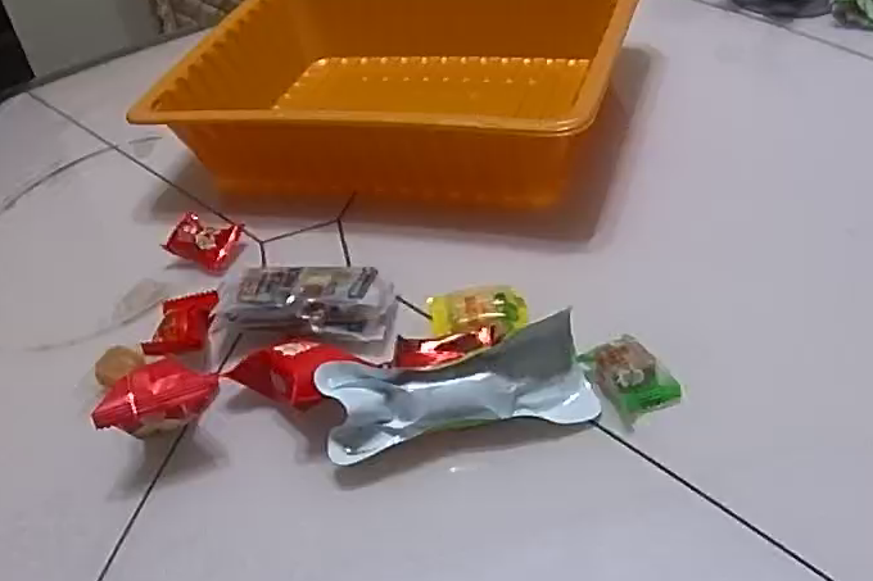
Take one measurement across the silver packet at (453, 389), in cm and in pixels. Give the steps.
Actual size ≈ 10.4 cm
Edges: (345, 410), (579, 365)
Size in pixels = √((579 - 345)² + (410 - 365)²) = 238 px
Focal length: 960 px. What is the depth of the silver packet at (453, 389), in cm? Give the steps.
Distance = focal length × actual size / size in pixels = 960 × 10.4 / 238 = 41.9 cm
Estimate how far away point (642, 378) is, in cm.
40.0
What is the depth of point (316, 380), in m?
0.403
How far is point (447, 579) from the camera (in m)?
0.370
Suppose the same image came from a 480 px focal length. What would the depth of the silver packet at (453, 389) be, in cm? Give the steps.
Distance = focal length × actual size / size in pixels = 480 × 10.4 / 238 = 21.0 cm
